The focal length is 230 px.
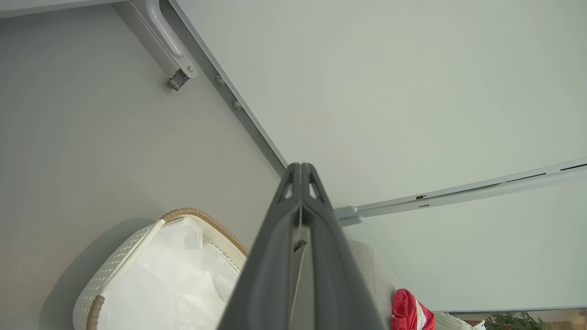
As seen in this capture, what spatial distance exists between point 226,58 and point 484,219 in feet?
3.469

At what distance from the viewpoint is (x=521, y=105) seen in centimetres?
55.3

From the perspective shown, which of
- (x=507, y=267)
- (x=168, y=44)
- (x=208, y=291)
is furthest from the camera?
(x=507, y=267)

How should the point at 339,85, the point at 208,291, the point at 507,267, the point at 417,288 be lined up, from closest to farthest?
the point at 208,291 < the point at 339,85 < the point at 507,267 < the point at 417,288

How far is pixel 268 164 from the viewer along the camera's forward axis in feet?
2.873

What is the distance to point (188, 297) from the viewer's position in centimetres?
43.2

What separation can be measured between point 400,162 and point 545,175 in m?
0.445

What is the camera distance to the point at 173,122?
569 mm

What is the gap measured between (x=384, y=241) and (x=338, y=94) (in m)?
0.725

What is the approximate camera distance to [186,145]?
583mm

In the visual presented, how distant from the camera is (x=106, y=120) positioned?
1.436 ft

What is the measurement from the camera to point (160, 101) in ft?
1.812

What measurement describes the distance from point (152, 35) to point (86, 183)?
0.403 meters

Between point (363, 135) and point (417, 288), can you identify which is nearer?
point (363, 135)

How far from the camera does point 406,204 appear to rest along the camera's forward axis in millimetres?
857

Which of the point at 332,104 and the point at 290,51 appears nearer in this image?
the point at 290,51

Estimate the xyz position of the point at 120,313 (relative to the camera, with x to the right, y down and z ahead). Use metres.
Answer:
(-0.264, 0.236, 0.319)

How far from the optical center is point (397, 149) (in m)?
0.712

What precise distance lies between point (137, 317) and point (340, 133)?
25.38 inches

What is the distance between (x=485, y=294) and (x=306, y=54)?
1474mm

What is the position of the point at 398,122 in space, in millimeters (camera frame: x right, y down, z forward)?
(304, -102, 657)

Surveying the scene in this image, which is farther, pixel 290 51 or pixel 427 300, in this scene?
pixel 427 300

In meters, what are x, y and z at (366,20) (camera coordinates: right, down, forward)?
(0.166, -0.321, 0.519)
